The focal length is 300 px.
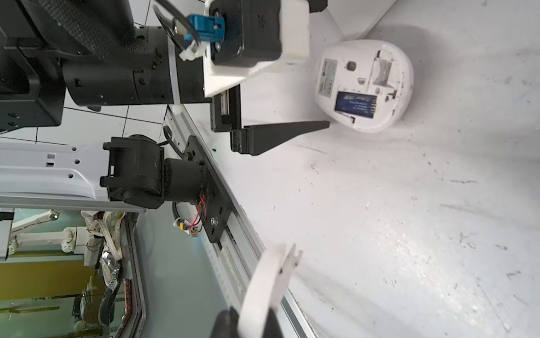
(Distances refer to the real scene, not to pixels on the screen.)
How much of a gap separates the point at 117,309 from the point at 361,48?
0.80m

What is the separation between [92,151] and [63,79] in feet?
0.62

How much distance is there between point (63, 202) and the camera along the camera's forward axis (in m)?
0.45

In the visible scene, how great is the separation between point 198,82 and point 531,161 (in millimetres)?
216

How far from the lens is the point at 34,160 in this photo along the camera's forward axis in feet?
1.19

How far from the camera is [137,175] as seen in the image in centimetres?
39.3

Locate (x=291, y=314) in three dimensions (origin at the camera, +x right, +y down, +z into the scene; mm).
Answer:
(19, 129, 298)

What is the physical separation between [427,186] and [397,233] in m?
0.04

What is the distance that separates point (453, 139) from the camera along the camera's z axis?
0.20 meters

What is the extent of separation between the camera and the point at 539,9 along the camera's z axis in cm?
16.8

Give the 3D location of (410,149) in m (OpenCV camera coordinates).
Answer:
(0.097, -0.013, 0.218)

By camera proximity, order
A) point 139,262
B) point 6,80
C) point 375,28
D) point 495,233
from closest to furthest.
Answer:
point 495,233 < point 6,80 < point 375,28 < point 139,262

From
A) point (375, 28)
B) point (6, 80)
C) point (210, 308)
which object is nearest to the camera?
point (6, 80)

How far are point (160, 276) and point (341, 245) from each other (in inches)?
19.38

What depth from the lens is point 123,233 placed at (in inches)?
33.47

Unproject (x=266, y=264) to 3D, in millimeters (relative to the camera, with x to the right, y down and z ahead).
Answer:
(-2, 27, 95)

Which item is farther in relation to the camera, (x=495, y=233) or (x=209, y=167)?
(x=209, y=167)

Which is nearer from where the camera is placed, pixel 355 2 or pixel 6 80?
pixel 6 80

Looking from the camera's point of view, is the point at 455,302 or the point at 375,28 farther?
the point at 375,28

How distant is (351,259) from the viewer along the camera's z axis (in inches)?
9.82

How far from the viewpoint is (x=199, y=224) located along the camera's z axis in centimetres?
48.1

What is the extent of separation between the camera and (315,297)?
276 mm

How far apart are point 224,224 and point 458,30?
0.33m
